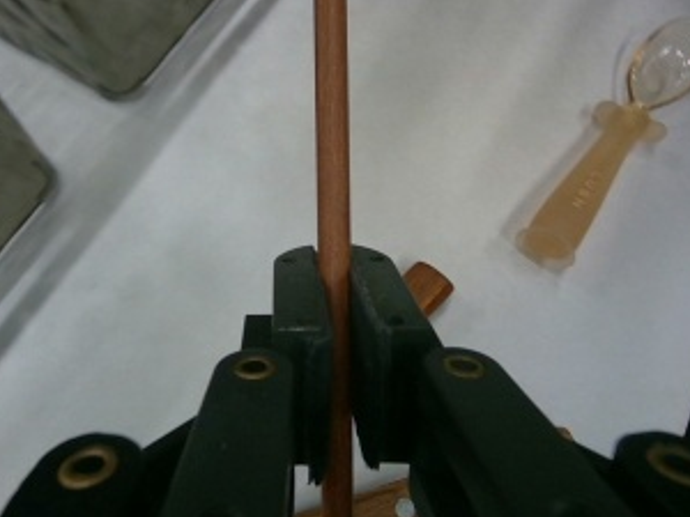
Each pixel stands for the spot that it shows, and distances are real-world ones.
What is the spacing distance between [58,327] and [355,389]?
124 millimetres

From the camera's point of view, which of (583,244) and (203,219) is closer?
(203,219)

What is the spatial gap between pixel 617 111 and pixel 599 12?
6.1 centimetres

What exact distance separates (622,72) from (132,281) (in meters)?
0.227

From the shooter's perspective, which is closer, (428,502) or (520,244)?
(428,502)

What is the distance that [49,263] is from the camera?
0.168 meters

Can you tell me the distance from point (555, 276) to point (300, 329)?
148mm

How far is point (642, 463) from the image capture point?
2.36 inches

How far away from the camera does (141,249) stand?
0.574 feet

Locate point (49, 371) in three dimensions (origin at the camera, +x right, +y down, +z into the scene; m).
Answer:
(-0.099, 0.038, 0.157)

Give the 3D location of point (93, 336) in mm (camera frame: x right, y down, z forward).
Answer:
(-86, 27, 163)

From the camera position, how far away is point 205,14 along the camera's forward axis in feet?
0.693

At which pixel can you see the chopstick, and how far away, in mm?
(330, 116), 88 mm

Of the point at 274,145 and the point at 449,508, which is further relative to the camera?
the point at 274,145

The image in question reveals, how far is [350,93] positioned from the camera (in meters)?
0.210

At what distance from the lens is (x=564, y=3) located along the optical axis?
0.798ft

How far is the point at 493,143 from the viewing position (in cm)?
21.2

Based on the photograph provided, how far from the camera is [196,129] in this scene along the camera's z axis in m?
0.194
